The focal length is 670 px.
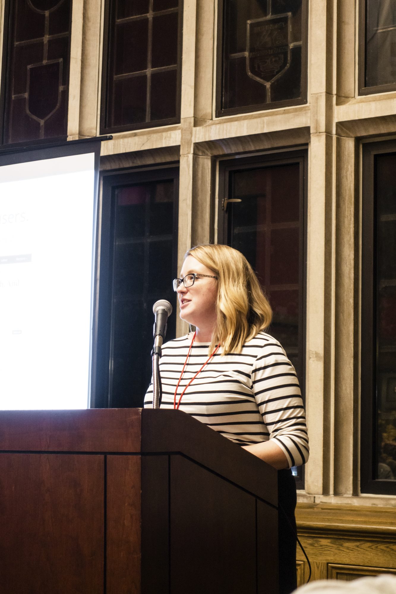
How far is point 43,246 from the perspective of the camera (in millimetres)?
2957

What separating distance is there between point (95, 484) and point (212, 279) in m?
1.12

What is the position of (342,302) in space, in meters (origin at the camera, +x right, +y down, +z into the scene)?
(0.72, 0.03, 3.34)

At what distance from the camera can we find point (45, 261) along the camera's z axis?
116 inches

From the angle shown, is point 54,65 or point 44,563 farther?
point 54,65

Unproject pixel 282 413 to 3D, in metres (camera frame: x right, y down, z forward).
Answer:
(0.24, 0.33, 1.89)

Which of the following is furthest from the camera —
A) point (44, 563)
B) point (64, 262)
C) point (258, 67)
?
point (258, 67)

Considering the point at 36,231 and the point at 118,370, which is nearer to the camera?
the point at 36,231

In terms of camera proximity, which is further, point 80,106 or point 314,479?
point 80,106

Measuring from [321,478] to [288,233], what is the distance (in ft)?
4.18

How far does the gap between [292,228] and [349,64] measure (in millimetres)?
896

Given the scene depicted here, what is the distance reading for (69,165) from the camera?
3.01 m

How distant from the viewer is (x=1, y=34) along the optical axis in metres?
4.38

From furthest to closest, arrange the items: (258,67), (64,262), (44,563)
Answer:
(258,67) → (64,262) → (44,563)

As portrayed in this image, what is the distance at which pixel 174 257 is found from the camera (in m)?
3.80

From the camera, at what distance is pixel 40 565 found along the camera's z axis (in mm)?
1155

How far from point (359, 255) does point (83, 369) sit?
4.93ft

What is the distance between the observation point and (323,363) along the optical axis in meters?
3.25

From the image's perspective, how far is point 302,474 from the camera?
337 centimetres

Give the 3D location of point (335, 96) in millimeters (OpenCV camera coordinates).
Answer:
(709, -1032, 3455)

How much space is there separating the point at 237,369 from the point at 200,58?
242 centimetres

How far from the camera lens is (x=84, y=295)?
2887mm

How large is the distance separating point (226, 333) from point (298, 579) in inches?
57.4
